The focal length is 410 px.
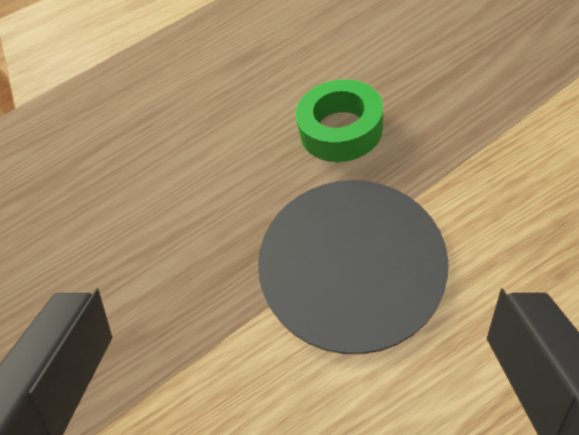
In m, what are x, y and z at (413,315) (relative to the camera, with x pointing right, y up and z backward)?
(0.058, -0.045, -0.197)

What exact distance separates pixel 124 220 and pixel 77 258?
0.035 meters

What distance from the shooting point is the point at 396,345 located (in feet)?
0.639

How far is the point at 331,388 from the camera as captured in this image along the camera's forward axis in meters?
0.191

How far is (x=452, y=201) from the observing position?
0.750 ft

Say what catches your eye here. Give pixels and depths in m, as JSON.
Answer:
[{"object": "coaster", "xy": [353, 266], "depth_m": 0.214}]

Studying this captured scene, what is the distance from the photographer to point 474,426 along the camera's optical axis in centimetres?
17.4

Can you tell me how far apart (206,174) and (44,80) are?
0.693ft

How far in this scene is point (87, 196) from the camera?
0.913ft

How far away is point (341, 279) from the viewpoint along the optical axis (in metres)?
0.212

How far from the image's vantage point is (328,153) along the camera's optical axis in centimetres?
25.1

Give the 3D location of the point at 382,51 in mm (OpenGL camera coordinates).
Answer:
(69, 123, -303)

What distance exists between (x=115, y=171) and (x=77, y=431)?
0.525 ft

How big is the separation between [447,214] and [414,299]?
5.4 centimetres

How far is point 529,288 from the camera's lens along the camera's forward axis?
0.198 m

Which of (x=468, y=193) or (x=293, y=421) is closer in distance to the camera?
(x=293, y=421)
